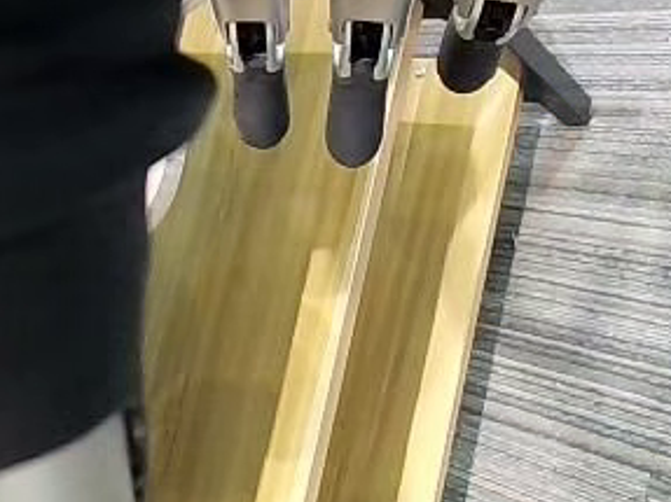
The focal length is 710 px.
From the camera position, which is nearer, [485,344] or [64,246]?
[64,246]

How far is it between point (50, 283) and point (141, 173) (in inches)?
0.43

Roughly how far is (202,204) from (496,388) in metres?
0.315

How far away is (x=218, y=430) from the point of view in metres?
0.408

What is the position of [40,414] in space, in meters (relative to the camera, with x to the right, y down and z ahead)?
(-0.021, 0.012, 0.052)

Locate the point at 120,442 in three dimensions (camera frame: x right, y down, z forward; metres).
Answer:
(-0.018, 0.016, 0.061)

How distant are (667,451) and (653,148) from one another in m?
0.227

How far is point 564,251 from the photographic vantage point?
0.590 meters

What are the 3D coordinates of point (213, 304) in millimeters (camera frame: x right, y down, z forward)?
(-72, 32, 421)

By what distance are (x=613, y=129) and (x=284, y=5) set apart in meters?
0.503

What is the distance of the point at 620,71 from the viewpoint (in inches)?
22.66

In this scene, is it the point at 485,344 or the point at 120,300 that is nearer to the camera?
the point at 120,300

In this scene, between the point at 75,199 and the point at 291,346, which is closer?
the point at 75,199

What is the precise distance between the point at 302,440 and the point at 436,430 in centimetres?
17.5

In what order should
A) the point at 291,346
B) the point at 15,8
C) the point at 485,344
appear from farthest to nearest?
the point at 485,344 → the point at 291,346 → the point at 15,8

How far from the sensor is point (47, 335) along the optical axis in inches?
2.01

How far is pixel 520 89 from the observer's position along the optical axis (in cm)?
52.9

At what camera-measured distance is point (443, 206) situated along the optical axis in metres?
0.544

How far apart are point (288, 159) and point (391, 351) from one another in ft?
0.693

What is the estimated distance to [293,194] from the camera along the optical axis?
1.313ft

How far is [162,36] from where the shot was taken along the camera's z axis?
52 mm

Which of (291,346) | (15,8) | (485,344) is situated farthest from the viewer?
(485,344)

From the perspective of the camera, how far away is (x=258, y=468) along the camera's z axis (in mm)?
397
